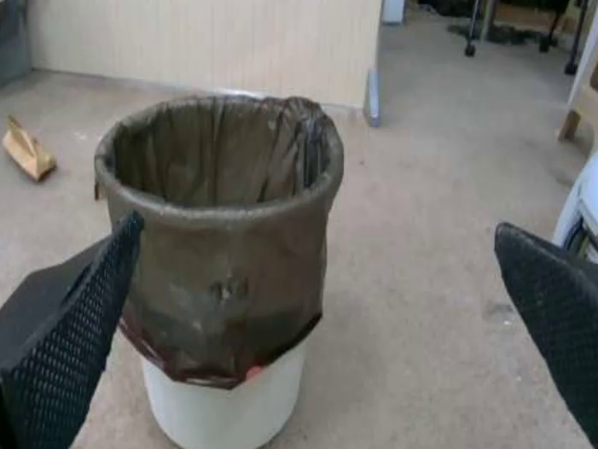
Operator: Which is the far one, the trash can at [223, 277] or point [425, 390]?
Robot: point [425, 390]
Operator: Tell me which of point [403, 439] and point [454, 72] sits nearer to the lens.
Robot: point [403, 439]
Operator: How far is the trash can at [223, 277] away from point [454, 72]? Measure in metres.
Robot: 1.903
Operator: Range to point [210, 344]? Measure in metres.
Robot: 0.371
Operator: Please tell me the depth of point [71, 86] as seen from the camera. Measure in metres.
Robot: 1.362
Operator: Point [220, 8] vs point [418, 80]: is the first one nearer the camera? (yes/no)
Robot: yes
